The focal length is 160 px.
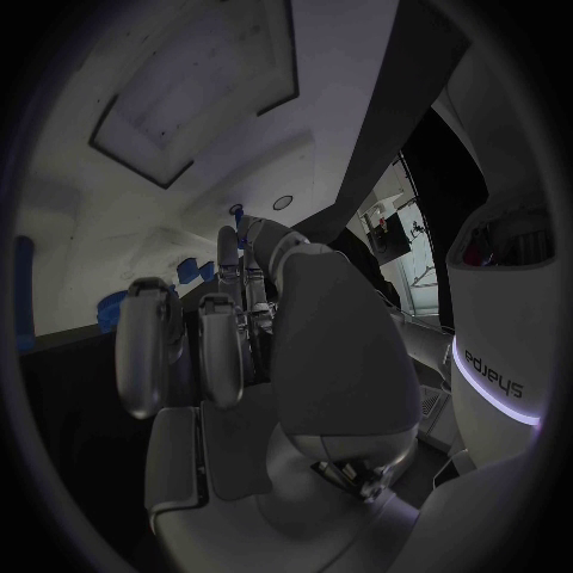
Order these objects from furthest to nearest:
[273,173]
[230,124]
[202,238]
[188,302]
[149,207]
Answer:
[188,302] → [202,238] → [273,173] → [149,207] → [230,124]

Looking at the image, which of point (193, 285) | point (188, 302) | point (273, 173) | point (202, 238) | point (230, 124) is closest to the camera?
point (230, 124)

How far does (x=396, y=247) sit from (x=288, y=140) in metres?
1.784

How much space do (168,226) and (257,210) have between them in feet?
0.260

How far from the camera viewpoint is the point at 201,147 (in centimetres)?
5.1

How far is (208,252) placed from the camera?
0.173 m

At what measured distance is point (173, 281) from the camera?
186 mm

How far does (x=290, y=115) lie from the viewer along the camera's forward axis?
0.219 feet

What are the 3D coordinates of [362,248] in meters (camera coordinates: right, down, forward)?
(0.732, -0.275, 1.359)

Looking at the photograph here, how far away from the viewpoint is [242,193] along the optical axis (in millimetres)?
112

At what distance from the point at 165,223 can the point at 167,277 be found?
0.307ft

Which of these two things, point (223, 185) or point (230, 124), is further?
point (223, 185)

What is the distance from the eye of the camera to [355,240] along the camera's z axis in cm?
136.5

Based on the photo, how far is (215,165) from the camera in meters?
0.079

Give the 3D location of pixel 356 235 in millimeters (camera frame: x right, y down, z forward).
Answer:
(714, -392, 1436)

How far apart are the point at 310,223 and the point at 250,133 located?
243 millimetres

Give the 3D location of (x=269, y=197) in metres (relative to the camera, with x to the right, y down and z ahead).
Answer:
(-0.012, -0.063, 0.134)

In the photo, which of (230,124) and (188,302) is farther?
(188,302)

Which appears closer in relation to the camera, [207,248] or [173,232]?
[173,232]

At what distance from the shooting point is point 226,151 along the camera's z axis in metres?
0.073

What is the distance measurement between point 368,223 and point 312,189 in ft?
5.416

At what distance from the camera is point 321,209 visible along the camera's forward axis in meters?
0.239

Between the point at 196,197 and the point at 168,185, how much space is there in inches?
1.72
